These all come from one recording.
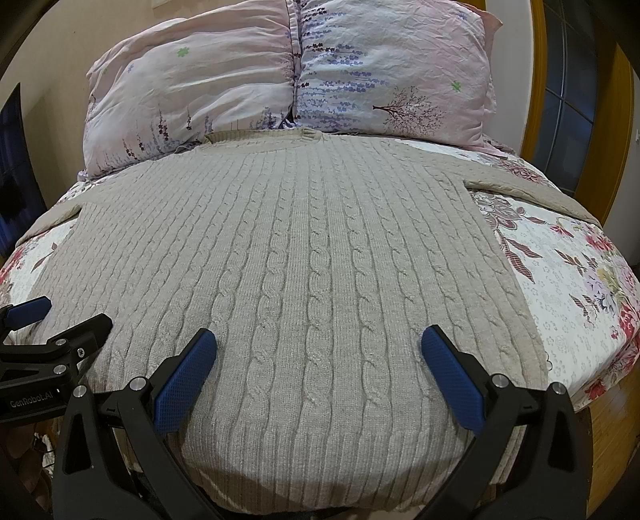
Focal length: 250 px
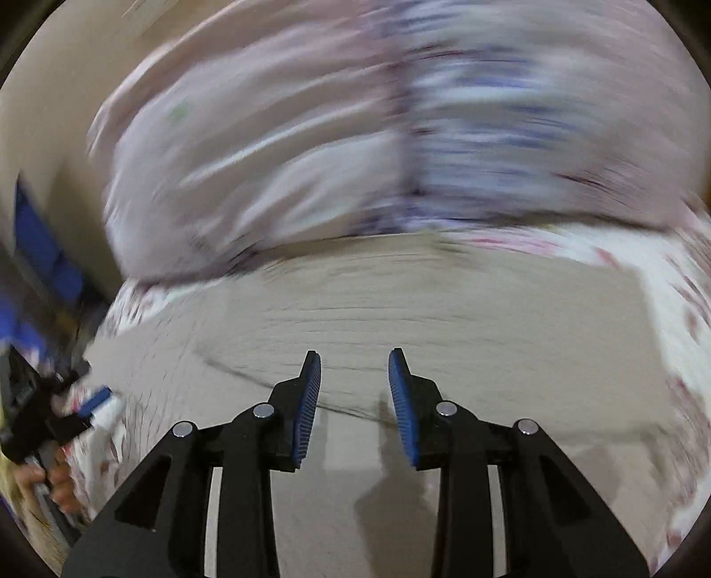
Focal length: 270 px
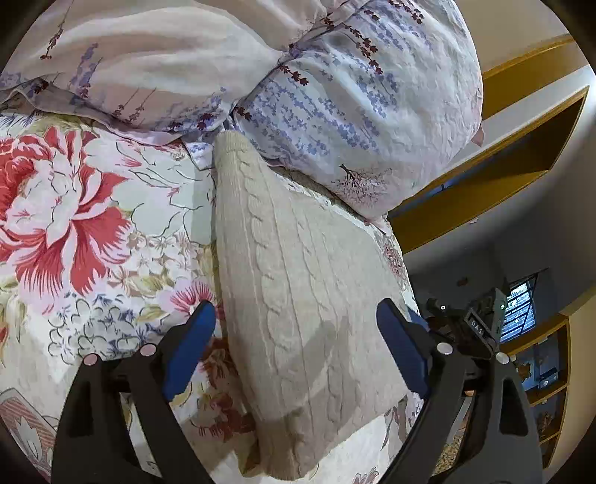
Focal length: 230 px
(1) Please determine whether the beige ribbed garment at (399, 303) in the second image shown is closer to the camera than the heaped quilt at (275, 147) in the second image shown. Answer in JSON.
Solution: {"value": true}
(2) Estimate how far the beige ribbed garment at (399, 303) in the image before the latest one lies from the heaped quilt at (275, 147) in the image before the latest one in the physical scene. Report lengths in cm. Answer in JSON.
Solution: {"value_cm": 20.4}
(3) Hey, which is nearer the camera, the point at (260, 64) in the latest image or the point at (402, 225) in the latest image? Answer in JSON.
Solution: {"value": "point at (260, 64) in the latest image"}
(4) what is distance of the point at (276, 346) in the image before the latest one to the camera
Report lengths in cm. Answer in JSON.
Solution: {"value_cm": 18.4}
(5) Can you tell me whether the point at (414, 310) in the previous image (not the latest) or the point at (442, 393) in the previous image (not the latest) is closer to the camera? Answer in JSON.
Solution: {"value": "point at (442, 393) in the previous image (not the latest)"}
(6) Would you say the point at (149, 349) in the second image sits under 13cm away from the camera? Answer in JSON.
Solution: {"value": false}
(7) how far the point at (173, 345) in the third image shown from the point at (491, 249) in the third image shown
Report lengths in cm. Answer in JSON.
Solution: {"value_cm": 442.4}
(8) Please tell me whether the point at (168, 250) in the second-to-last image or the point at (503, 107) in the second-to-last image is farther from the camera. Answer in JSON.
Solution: {"value": "point at (168, 250) in the second-to-last image"}
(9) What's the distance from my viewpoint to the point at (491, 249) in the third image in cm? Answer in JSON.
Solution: {"value_cm": 289.3}
